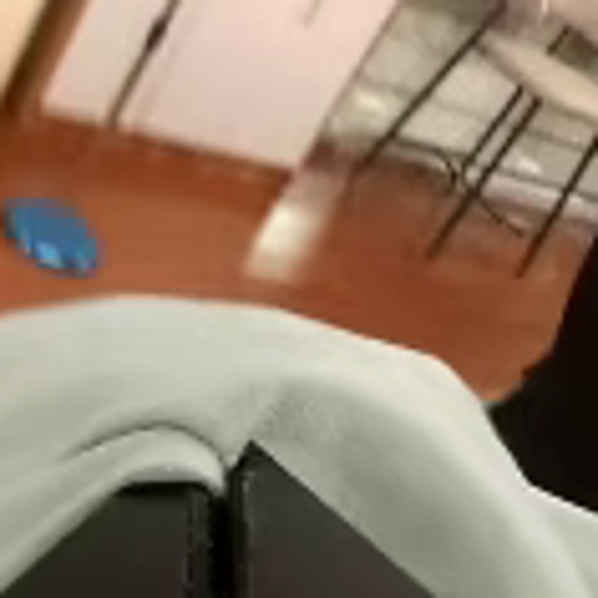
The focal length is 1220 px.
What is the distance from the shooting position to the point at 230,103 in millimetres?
2609

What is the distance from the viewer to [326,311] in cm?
245.3

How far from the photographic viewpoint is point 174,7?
2.34 m

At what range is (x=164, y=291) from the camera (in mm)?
2163

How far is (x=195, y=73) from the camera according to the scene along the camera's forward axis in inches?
98.18
